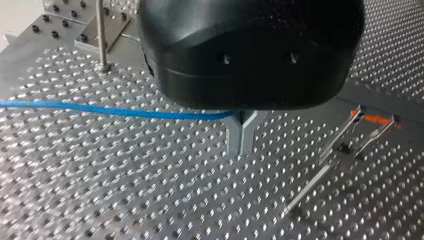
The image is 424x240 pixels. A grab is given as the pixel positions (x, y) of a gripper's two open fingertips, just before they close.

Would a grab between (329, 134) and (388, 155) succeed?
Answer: Yes

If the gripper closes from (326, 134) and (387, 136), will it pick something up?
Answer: Yes

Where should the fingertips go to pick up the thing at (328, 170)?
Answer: [[350, 110], [359, 164]]

